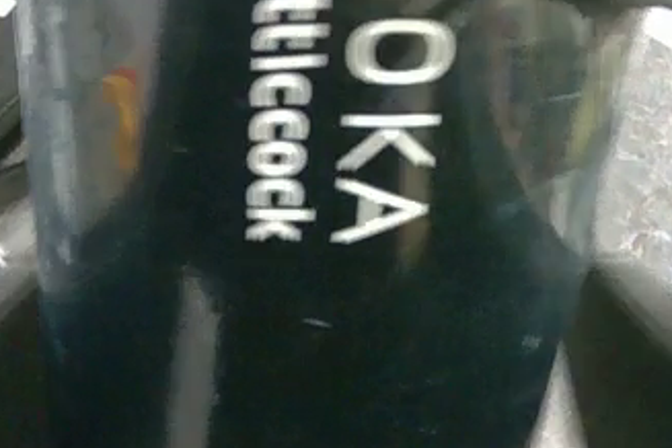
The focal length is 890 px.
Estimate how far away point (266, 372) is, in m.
0.089
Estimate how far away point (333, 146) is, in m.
0.078
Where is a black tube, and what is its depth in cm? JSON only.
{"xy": [319, 99], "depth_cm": 7.6}
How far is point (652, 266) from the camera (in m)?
0.524
